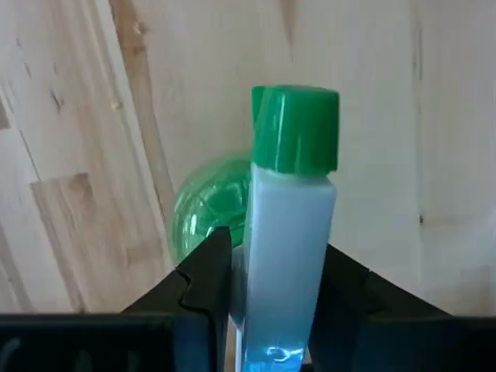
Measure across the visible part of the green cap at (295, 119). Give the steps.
Actual size ~ 1.7 cm
Endpoints: (295, 86), (295, 174)
Apparent size = 174 - 86 = 88 px
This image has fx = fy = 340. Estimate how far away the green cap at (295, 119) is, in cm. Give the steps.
Distance from the camera = focal length * actual size / apparent size = 340 * 1.7 / 88 = 6.6 cm
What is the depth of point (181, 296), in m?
0.063
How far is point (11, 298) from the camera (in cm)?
26.3
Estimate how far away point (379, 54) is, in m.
0.207
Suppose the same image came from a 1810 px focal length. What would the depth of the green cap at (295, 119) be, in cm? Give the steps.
Distance from the camera = focal length * actual size / apparent size = 1810 * 1.7 / 88 = 35.0 cm
